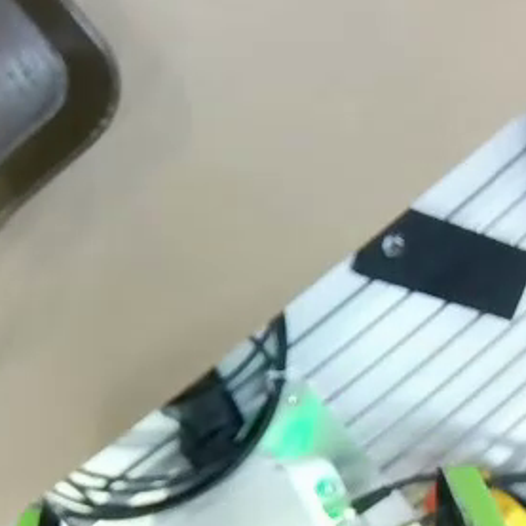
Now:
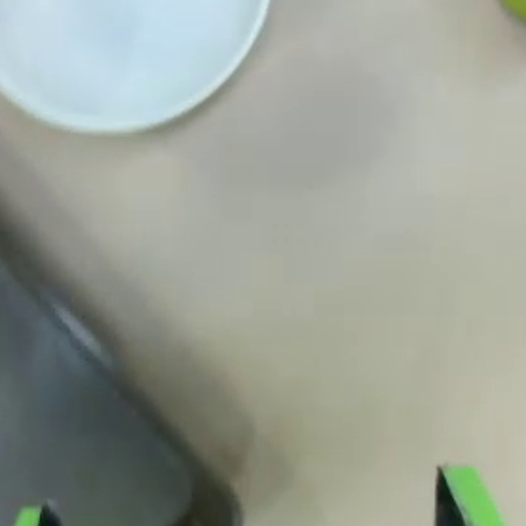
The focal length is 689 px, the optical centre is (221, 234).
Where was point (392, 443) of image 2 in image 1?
[259, 39]
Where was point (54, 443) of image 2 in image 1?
out of view
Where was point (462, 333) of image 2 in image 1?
out of view
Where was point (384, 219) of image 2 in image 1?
out of view
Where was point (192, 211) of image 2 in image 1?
out of view
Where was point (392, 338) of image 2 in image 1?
out of view
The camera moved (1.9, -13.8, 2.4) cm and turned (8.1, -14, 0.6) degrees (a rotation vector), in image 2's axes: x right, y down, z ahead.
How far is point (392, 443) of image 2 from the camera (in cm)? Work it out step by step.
Match in image 1: (259, 39)
Lens distortion: too large to triangulate
Estimated depth ≈ 28.5 cm
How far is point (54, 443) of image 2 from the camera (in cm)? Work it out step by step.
Match in image 1: out of view, so can't triangulate
Estimated depth ≈ 29.3 cm
